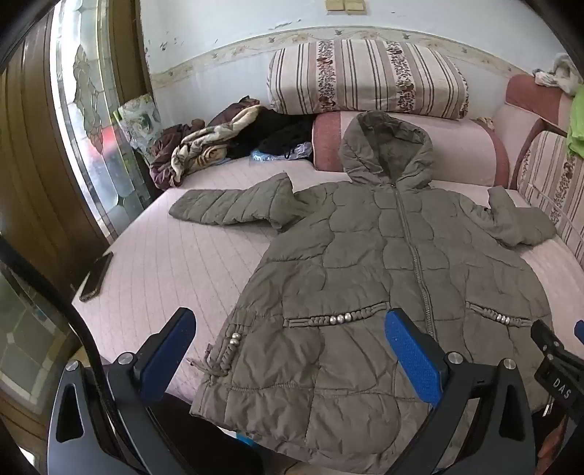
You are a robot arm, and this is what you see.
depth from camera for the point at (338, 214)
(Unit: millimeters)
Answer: ~454 millimeters.
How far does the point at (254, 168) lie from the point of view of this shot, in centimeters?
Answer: ~75.2 centimeters.
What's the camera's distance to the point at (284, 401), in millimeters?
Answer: ~187 millimeters.
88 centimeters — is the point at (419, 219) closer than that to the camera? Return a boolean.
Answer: True
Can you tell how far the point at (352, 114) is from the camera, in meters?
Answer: ~0.682 meters.
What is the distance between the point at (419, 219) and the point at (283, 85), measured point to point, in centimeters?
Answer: ~64.1 centimeters.
